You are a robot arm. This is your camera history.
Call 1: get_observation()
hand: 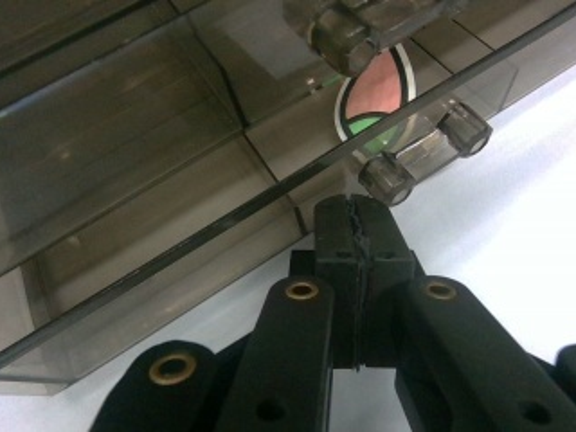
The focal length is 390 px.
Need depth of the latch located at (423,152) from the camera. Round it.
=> 9 centimeters
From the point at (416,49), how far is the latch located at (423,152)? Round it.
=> 5 centimeters
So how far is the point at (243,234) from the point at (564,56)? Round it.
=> 10 centimeters
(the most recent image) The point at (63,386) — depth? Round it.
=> 10 centimeters
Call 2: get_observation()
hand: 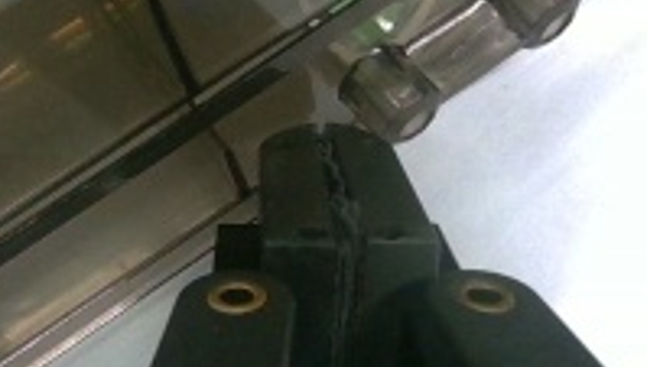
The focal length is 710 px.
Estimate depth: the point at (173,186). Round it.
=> 8 centimeters
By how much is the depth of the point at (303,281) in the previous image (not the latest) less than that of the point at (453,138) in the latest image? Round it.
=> 4 centimeters
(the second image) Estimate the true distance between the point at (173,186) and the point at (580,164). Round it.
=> 7 centimeters
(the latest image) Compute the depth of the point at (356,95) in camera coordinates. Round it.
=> 9 centimeters
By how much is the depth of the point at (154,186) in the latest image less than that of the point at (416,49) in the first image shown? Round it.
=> 3 centimeters
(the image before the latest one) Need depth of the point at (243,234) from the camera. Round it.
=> 9 centimeters
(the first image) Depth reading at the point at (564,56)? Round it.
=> 10 centimeters
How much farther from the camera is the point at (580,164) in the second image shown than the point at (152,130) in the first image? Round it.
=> 4 centimeters
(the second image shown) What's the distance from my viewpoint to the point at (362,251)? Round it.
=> 8 centimeters
